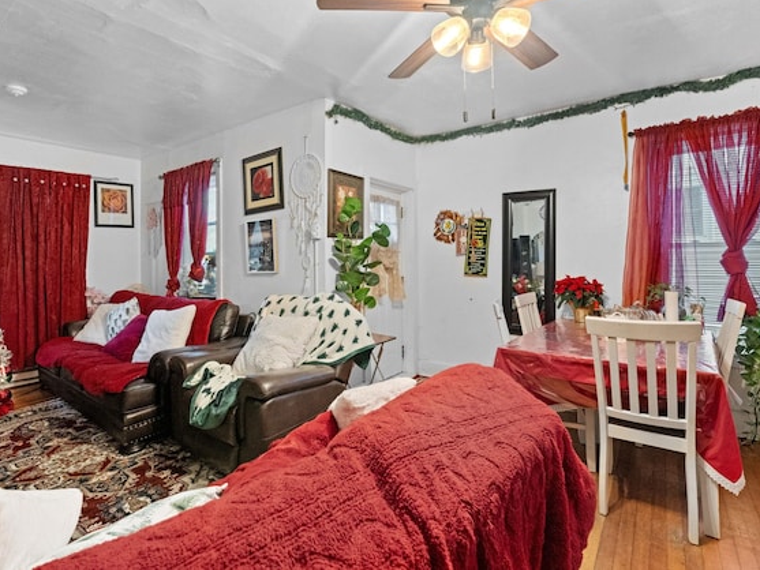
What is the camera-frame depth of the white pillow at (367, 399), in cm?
117.7
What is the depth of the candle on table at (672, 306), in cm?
255.1
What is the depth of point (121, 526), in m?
0.74
